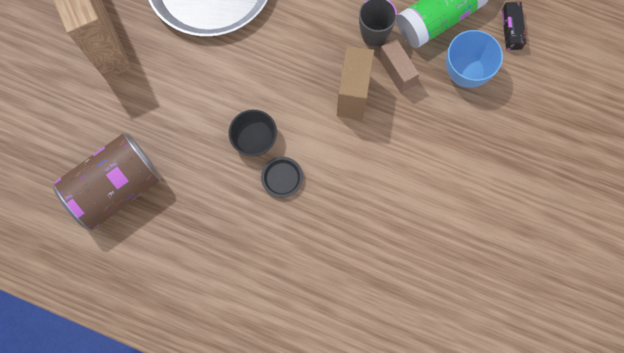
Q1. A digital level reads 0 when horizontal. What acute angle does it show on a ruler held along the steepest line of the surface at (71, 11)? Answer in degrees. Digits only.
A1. 0

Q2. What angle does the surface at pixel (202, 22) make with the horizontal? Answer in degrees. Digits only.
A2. 0

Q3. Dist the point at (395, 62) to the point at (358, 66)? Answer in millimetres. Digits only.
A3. 69

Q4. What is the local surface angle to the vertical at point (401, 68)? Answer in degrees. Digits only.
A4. 89

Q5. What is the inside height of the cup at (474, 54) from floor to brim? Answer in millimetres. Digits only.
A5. 50

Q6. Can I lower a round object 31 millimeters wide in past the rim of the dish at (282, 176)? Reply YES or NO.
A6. YES.

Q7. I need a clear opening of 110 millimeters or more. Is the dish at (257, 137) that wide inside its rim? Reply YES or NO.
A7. NO.

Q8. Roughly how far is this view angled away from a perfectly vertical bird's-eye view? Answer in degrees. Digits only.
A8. 14

